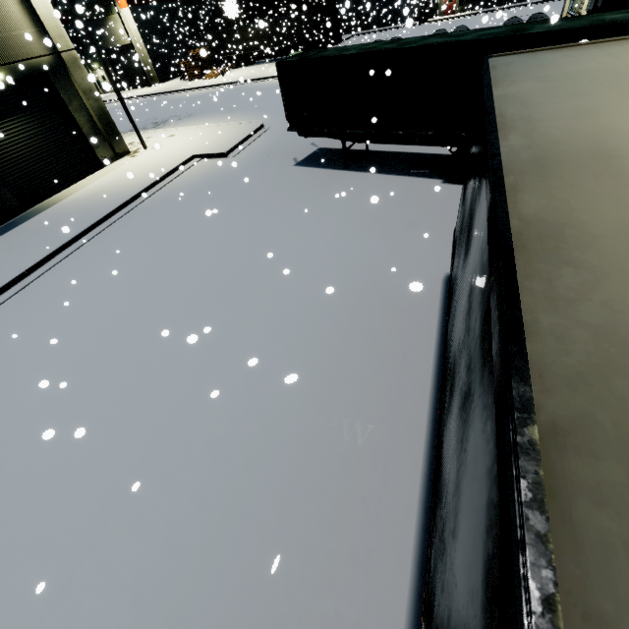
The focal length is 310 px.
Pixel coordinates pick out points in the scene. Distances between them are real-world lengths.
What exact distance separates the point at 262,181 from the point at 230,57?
39413 mm

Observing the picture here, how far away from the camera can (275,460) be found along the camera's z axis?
5008 mm

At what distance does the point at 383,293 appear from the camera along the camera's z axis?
7301 mm

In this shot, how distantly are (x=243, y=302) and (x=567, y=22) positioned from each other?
10.6 metres

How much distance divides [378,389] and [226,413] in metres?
2.79

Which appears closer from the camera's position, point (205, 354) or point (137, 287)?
point (205, 354)

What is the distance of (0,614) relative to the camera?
4.17 m

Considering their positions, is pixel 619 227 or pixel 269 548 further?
pixel 269 548

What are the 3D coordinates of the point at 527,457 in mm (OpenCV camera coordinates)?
(597, 401, 883)

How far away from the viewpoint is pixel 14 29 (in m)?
13.6

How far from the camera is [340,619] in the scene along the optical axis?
361 cm

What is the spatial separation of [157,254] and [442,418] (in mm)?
9962

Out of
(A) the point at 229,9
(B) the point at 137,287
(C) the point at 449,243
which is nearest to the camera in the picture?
(A) the point at 229,9

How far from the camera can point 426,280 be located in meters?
7.38

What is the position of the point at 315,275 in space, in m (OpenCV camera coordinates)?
(0.04, -1.01, 8.17)

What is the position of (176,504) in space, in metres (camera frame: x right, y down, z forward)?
(-2.10, 2.89, 4.78)

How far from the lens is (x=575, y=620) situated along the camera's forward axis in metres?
0.67

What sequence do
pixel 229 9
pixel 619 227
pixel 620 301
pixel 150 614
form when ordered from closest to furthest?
pixel 620 301 → pixel 619 227 → pixel 229 9 → pixel 150 614

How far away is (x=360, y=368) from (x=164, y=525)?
3944 millimetres

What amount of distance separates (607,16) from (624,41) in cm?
589

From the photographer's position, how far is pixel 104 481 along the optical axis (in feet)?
17.2

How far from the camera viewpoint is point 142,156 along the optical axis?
18000mm

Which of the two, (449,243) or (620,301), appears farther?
(449,243)
